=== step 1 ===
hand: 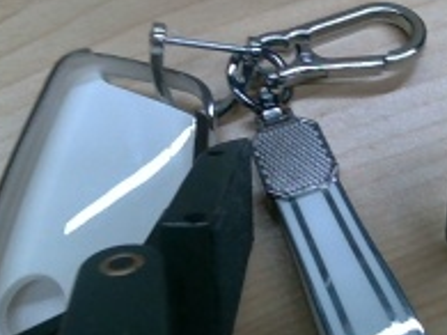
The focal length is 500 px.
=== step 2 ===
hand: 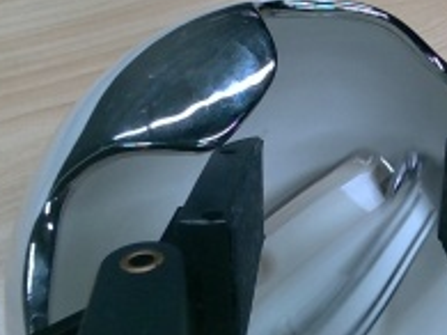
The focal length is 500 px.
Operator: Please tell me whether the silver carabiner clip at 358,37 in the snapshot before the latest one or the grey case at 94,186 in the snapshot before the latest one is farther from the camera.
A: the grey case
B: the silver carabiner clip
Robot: B
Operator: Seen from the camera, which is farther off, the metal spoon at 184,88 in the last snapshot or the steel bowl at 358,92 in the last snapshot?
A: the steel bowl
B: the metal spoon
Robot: A
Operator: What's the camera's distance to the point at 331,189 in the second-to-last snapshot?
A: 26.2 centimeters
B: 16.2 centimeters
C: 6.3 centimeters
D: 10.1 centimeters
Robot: D
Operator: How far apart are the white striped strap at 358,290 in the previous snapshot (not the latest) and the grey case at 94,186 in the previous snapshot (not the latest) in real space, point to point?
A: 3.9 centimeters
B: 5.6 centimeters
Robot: B
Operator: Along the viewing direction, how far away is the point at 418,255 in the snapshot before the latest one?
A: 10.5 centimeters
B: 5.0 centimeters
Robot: A
